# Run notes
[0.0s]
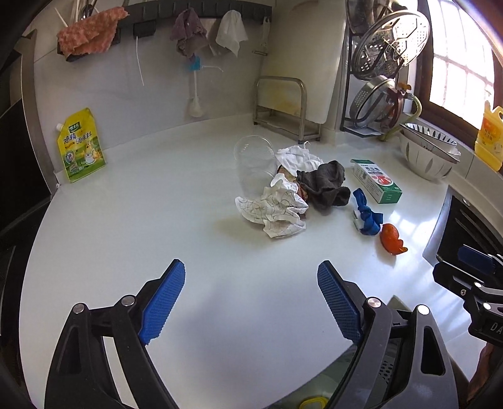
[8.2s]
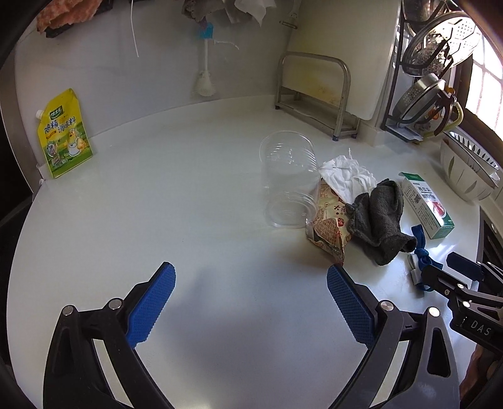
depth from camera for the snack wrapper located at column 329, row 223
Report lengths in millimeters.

Around 160 mm.

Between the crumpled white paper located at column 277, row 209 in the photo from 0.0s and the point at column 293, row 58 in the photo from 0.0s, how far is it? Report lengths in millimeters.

Around 439 mm.

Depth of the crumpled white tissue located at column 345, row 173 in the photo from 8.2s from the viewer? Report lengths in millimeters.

Around 195 mm.

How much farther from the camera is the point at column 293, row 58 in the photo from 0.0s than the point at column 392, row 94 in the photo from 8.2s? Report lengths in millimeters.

110 mm.

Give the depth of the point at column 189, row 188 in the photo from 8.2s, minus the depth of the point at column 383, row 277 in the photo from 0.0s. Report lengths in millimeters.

60 mm.

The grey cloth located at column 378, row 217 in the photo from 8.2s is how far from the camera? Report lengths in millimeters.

Around 154 mm.

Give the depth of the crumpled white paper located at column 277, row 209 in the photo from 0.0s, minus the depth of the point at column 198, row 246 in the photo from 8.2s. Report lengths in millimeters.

31 mm.

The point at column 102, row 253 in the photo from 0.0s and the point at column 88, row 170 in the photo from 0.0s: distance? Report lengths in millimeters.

Around 337 mm.

